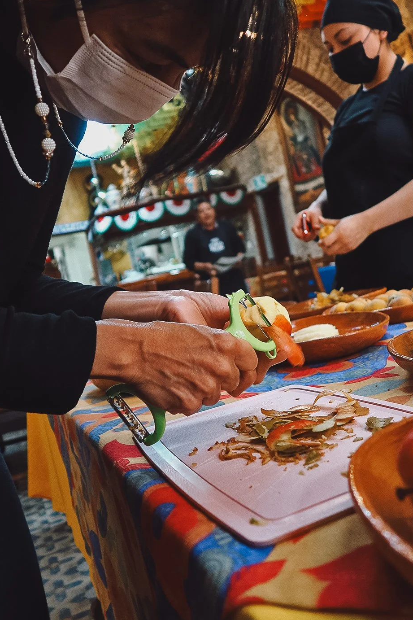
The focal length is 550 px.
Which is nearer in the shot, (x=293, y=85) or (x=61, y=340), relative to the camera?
(x=61, y=340)

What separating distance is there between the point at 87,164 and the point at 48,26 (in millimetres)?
16014

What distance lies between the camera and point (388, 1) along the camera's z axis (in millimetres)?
2145

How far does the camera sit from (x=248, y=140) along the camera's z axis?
1011 millimetres

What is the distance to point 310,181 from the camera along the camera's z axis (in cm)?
1122

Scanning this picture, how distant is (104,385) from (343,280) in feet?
4.52

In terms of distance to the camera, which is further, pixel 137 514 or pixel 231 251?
pixel 231 251

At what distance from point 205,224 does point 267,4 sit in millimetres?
7096

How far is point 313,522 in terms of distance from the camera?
526 mm

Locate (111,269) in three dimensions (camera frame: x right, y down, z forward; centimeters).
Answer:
(-261, -113, 1520)

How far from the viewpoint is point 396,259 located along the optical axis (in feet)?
6.85

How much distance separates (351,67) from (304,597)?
217 cm

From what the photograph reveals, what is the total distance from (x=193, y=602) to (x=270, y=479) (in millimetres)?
167

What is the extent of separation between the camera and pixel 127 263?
48.8 ft

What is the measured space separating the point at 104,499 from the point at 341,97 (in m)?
8.15

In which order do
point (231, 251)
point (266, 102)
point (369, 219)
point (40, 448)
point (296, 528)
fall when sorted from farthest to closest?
1. point (231, 251)
2. point (40, 448)
3. point (369, 219)
4. point (266, 102)
5. point (296, 528)

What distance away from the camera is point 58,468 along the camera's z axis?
82.5 inches

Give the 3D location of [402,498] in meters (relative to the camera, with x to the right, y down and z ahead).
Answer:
(0.15, 0.14, 0.42)

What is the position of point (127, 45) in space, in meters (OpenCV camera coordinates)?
(-0.13, -0.43, 0.88)

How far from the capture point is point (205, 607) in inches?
19.1

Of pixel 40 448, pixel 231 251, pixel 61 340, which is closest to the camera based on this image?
pixel 61 340

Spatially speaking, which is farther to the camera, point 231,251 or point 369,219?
point 231,251

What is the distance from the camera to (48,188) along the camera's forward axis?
1036mm
